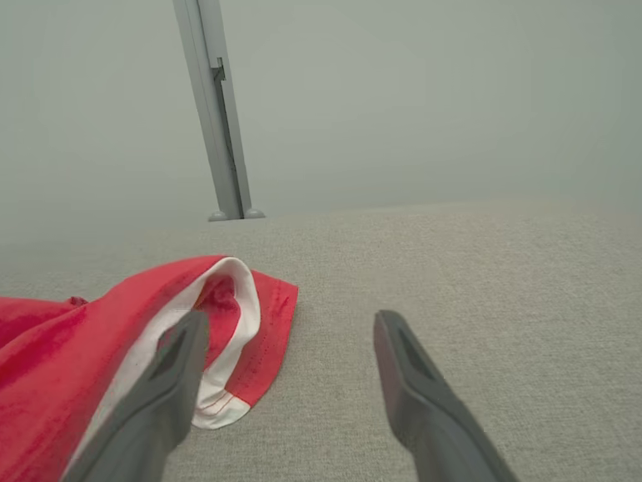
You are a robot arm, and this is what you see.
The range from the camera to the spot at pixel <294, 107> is 28.1 inches.
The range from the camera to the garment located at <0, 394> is 7.3 inches.
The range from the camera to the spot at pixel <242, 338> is 8.4 inches.
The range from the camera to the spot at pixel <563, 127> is 29.0 inches.
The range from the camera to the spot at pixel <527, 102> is 28.2 inches.
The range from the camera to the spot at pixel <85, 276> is 14.0 inches.
